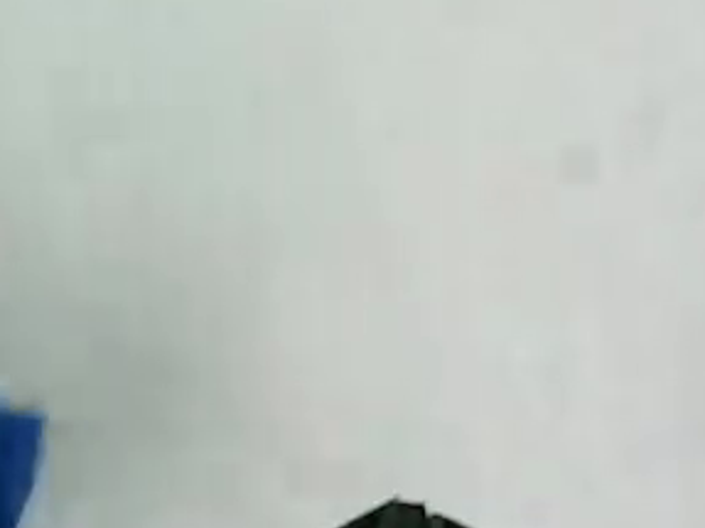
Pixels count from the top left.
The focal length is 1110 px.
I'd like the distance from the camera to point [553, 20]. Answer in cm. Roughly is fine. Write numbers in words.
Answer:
nineteen centimetres
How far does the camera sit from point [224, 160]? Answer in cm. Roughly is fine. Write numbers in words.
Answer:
twenty centimetres
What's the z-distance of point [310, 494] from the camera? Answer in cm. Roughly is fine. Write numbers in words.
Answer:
twenty centimetres
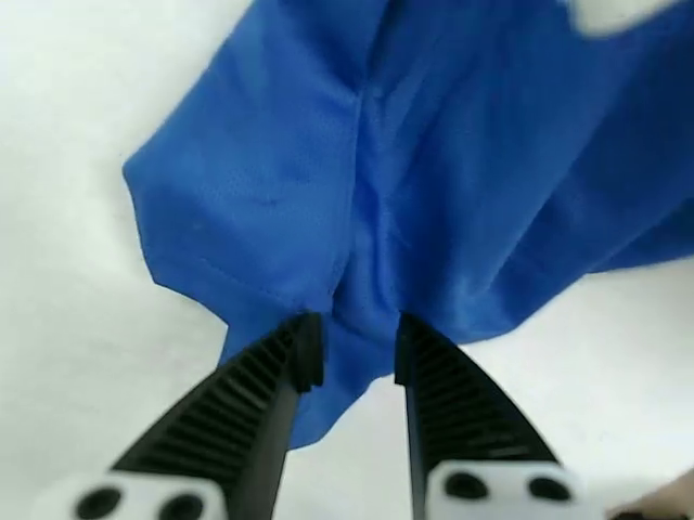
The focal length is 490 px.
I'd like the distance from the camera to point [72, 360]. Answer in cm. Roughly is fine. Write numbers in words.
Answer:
twenty centimetres
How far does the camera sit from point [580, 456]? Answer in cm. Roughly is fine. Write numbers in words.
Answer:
twenty-one centimetres
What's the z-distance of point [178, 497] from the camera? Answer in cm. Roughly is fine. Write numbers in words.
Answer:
seven centimetres
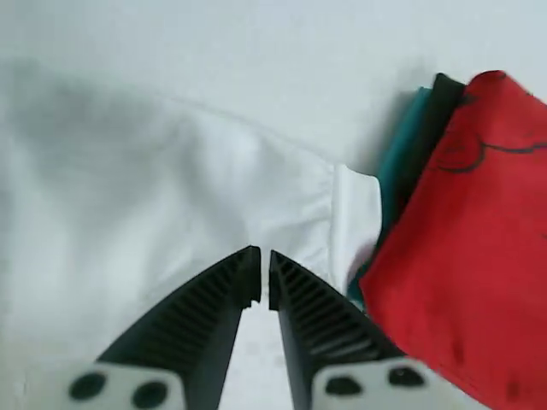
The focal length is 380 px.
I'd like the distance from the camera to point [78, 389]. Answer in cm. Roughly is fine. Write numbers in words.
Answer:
seven centimetres
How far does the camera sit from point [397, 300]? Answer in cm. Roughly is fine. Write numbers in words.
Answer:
seventeen centimetres
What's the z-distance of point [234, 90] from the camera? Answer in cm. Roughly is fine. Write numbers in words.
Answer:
twenty-two centimetres
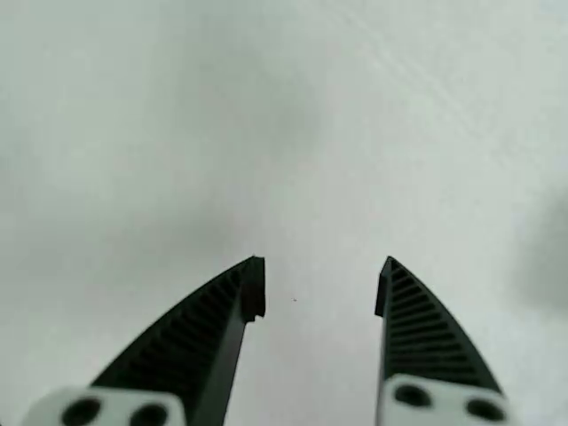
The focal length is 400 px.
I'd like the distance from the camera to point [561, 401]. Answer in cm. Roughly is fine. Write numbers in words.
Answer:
nineteen centimetres
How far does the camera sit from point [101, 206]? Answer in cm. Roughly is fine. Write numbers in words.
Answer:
twenty-two centimetres
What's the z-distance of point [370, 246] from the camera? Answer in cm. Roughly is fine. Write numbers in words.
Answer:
twenty centimetres
